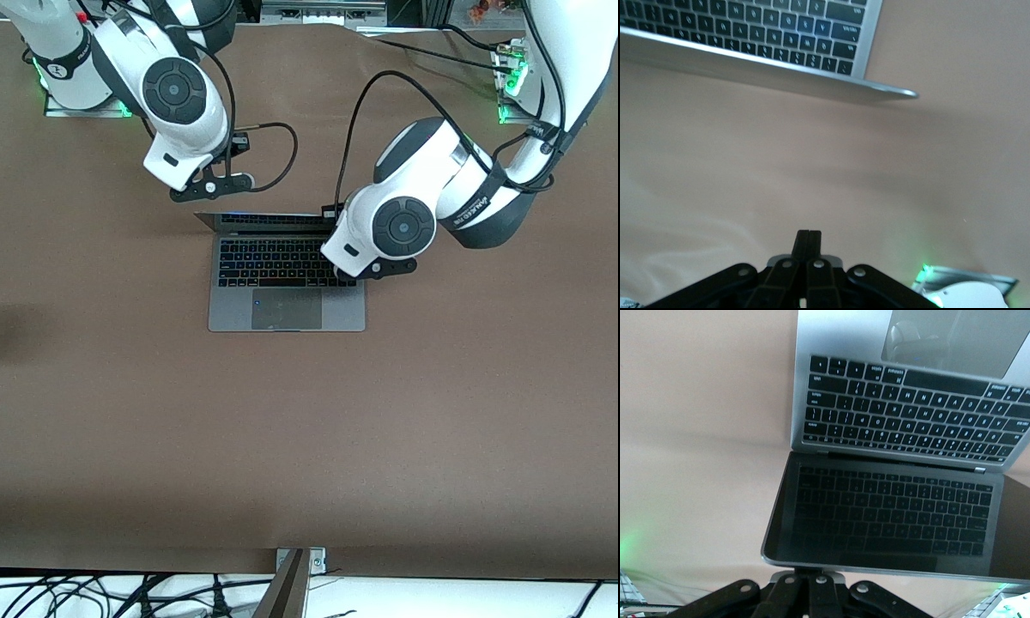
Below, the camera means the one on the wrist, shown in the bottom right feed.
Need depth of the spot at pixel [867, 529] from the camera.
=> 224 mm
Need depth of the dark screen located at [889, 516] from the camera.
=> 244 mm
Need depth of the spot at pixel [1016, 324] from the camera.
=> 231 mm
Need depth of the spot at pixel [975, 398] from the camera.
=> 276 mm
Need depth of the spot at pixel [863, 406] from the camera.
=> 278 mm
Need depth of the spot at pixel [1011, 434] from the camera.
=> 306 mm
